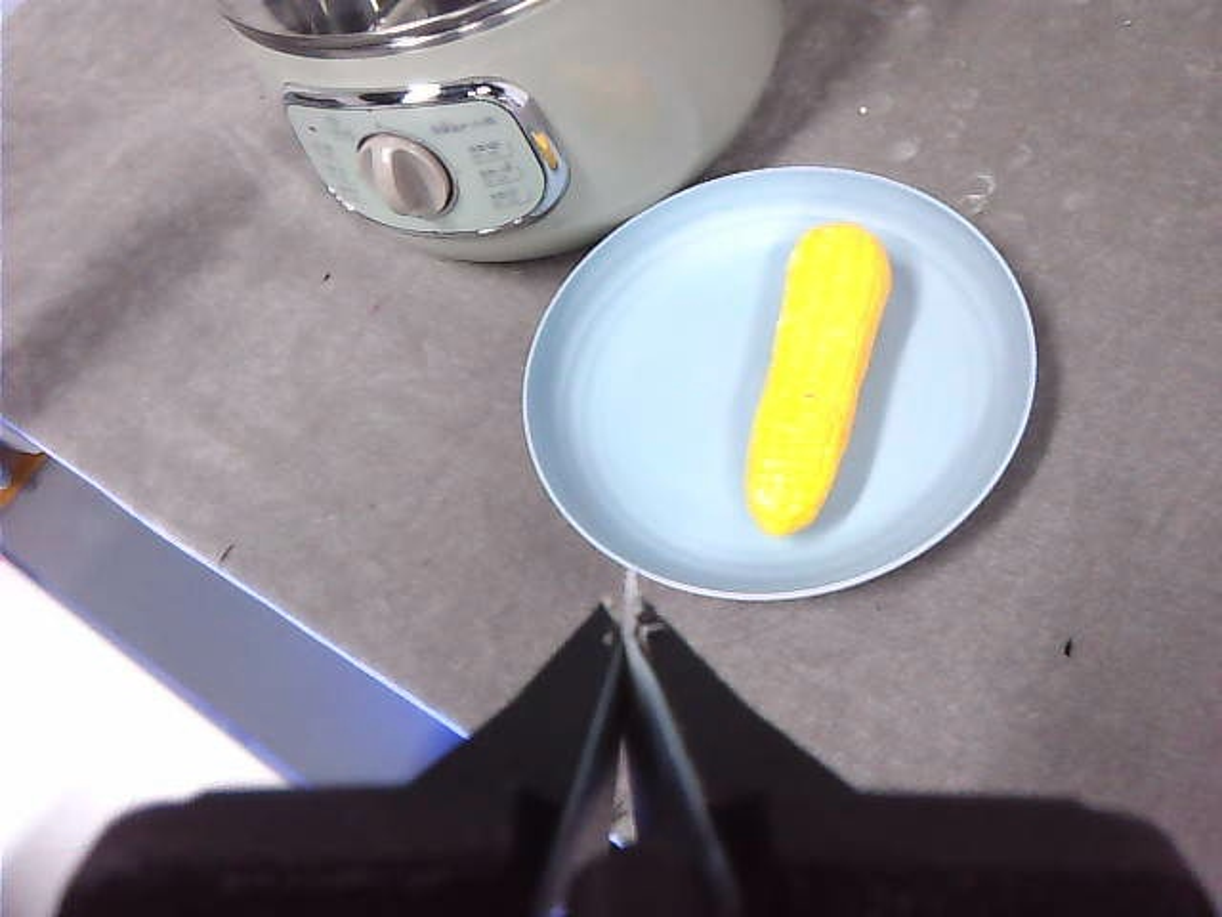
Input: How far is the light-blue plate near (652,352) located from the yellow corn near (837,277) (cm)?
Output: 8.9 centimetres
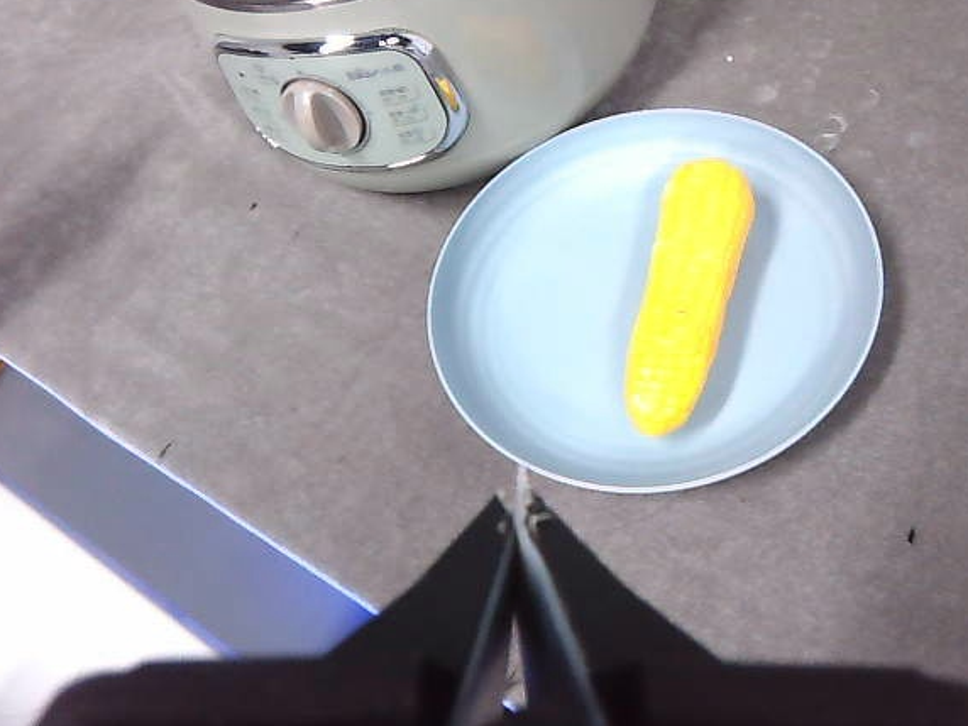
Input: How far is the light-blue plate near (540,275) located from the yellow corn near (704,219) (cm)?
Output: 8.9 centimetres
